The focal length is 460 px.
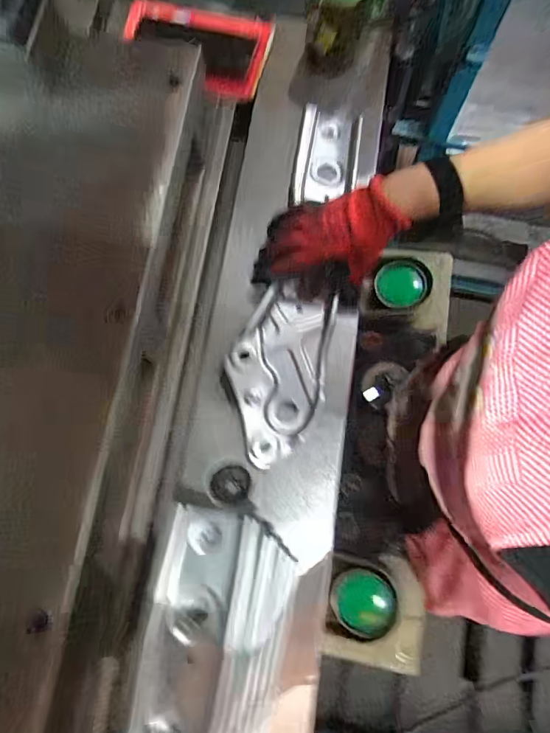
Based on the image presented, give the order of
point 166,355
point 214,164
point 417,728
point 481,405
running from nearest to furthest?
point 481,405, point 166,355, point 214,164, point 417,728

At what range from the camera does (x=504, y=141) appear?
432 millimetres

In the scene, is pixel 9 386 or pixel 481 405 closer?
pixel 481 405

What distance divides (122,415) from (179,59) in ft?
1.149

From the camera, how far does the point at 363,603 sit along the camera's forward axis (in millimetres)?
620

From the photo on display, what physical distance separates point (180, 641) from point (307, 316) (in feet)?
1.107

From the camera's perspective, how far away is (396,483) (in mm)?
559

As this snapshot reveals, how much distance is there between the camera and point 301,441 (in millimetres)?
488

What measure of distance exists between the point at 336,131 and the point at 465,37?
313 mm

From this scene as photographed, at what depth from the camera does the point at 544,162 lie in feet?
1.392

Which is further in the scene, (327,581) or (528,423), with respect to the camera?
(327,581)

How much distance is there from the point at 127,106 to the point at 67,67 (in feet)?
0.196

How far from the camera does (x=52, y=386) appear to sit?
0.392m

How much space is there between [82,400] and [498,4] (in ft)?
2.515

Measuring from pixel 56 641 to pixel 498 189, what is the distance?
1.774ft

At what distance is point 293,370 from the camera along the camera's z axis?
50.6 cm

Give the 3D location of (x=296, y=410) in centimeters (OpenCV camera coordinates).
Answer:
(2.3, 4.7, 49.4)

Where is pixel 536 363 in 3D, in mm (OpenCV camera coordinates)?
(142, -2, 250)

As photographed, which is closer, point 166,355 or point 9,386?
point 9,386

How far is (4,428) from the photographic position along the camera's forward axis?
37.5 centimetres

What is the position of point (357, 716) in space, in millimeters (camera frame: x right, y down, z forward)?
(221, 932, 1228)

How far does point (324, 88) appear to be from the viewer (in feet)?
2.107

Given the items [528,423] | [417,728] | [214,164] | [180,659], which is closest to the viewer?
[528,423]
